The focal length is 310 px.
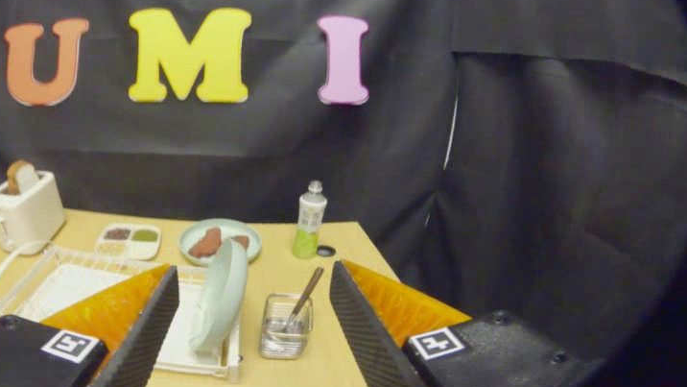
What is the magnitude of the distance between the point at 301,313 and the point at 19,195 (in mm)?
632

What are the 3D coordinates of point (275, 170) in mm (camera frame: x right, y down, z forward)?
(-195, -76, 881)

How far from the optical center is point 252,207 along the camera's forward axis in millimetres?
906

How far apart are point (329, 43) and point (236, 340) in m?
0.83

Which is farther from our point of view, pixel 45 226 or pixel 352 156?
pixel 352 156

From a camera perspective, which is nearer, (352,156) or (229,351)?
(229,351)

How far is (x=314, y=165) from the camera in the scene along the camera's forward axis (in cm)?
91.5

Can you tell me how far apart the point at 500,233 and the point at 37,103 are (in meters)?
1.42

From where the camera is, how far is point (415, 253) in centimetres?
120.0

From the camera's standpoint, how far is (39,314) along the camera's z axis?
275 millimetres

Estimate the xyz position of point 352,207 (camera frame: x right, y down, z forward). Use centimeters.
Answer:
(3.1, 5.4, 101.8)

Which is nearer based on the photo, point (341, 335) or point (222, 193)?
point (341, 335)

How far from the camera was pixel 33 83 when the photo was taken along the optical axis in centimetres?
47.7

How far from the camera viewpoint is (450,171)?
1036 mm

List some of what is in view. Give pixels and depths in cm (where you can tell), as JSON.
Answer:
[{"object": "dish rack", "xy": [83, 278], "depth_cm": 40.7}, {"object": "basket", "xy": [285, 339], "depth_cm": 38.5}, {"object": "toaster", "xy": [24, 210], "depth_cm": 36.8}, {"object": "spoon", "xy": [302, 298], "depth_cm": 43.6}, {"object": "plate", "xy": [221, 295]}, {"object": "bottle", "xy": [310, 220], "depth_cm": 66.3}]

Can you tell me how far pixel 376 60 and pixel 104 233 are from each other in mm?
931

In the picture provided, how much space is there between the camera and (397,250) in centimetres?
116.0

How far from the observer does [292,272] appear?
0.64 metres
